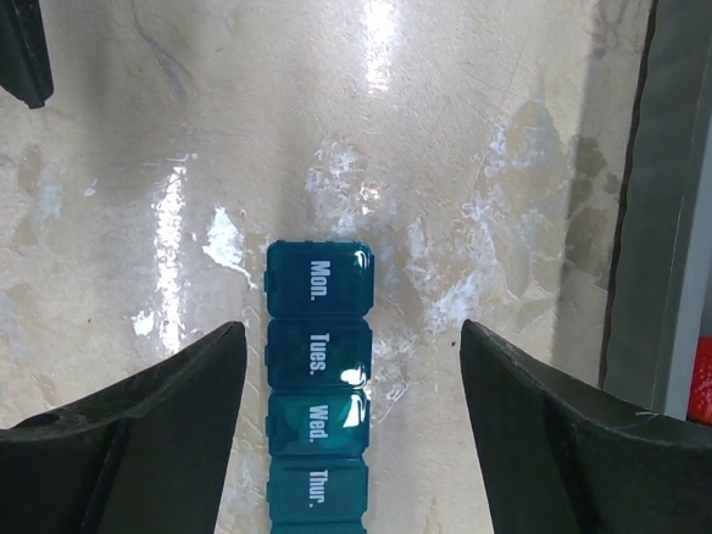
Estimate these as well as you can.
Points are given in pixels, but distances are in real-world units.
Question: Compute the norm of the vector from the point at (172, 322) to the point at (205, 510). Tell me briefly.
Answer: Around 10.3 cm.

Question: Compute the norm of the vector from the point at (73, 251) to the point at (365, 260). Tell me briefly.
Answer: Around 11.6 cm.

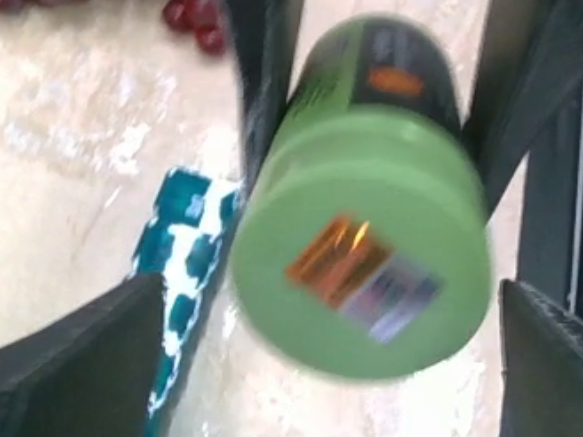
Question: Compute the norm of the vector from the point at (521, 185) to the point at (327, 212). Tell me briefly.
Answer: Around 30.6 cm.

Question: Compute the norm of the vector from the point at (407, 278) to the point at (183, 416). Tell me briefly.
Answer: Around 25.4 cm.

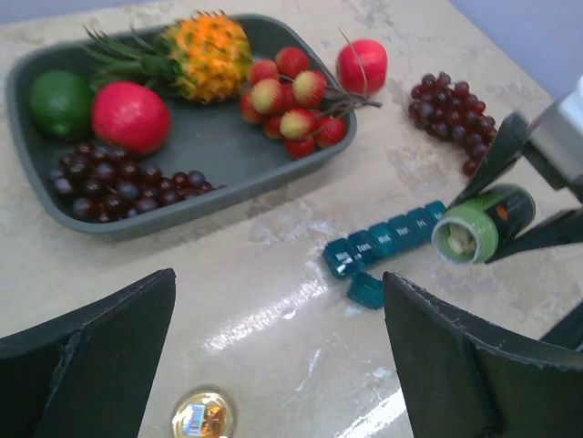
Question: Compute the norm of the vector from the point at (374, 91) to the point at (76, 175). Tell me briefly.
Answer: Around 39.8 cm.

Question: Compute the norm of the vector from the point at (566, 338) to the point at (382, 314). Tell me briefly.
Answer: Around 23.1 cm.

